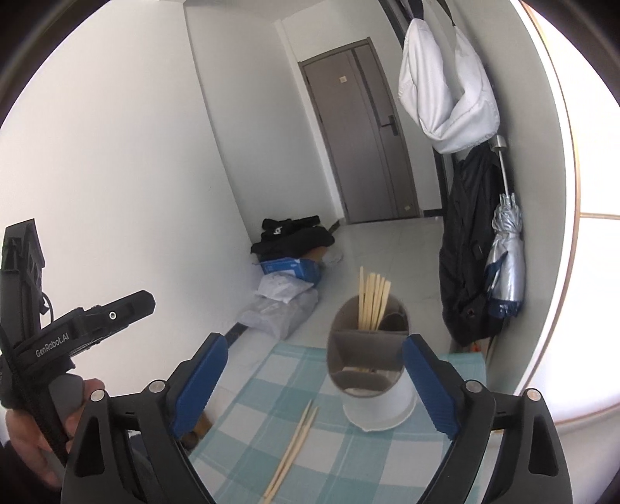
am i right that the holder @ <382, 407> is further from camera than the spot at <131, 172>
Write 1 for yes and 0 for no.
0
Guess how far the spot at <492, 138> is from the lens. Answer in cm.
30.7 centimetres.
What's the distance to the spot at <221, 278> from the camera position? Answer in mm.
1252 millimetres.
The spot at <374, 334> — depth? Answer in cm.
28.5 centimetres.
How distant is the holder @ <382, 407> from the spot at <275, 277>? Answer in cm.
123.1 centimetres.
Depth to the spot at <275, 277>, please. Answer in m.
1.435 metres.
